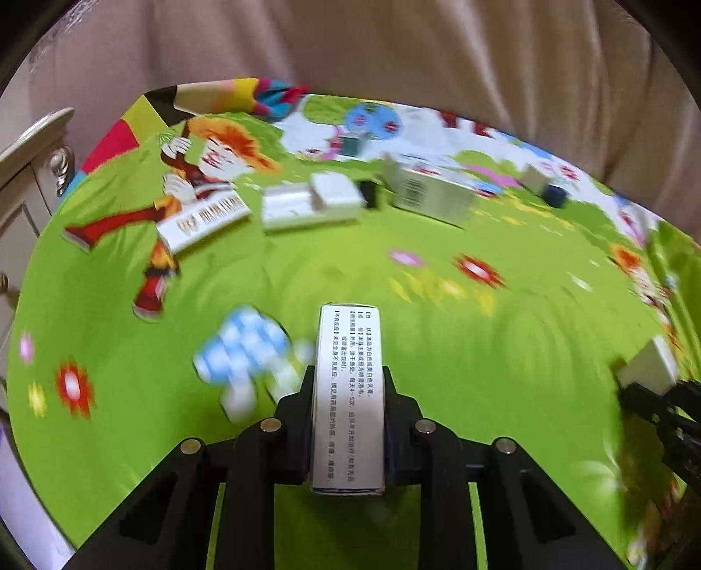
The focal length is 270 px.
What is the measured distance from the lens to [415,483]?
0.220ft

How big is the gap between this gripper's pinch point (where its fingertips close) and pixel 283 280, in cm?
7.7

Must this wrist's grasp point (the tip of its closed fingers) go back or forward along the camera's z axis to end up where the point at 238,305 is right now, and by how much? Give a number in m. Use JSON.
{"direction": "forward", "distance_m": 0.027}

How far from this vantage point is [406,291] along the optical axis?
0.17 metres

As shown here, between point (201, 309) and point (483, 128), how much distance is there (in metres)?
0.51

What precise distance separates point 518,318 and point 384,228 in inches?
5.01

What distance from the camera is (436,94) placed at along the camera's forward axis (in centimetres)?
34.4

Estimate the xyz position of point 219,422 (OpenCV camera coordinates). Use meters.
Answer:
(-0.061, 0.058, 0.110)

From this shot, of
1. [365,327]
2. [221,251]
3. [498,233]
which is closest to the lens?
[365,327]

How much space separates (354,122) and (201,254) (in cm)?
37.5

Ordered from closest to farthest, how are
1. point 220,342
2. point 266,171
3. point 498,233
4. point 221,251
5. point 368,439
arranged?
point 368,439 → point 220,342 → point 221,251 → point 498,233 → point 266,171

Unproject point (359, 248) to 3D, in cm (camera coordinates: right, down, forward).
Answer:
(1.0, -4.0, 19.8)

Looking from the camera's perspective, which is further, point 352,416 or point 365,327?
point 365,327

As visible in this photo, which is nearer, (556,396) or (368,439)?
(368,439)

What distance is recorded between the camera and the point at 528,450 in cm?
10.0

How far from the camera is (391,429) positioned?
81mm

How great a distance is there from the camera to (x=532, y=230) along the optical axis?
0.24 meters

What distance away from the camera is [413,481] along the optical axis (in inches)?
2.63

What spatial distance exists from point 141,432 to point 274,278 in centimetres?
12.7

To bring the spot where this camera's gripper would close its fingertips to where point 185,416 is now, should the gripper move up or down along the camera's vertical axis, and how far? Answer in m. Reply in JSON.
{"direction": "down", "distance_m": 0.022}

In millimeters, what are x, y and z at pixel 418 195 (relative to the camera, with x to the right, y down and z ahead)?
(65, -96, 223)

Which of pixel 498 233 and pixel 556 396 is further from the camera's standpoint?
pixel 498 233

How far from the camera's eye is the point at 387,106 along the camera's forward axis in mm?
382

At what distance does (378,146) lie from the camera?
0.38 m

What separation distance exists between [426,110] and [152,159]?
17.00 inches

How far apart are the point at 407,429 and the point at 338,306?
56 millimetres

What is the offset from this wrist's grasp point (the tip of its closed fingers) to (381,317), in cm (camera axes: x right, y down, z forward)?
(2.1, -2.6, 2.5)
